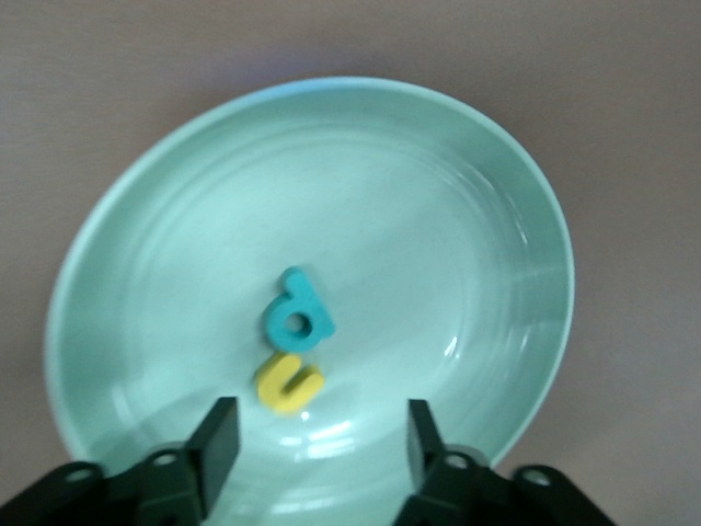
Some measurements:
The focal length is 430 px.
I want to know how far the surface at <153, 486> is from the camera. Approx. 103 mm
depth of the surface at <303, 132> Approx. 143 mm
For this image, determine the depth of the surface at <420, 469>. Approx. 122 mm
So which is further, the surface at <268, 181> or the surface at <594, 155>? The surface at <594, 155>
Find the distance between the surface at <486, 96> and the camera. Approx. 168 mm
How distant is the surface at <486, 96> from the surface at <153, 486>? Approx. 172 mm
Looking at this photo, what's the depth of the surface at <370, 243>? Approx. 170 mm
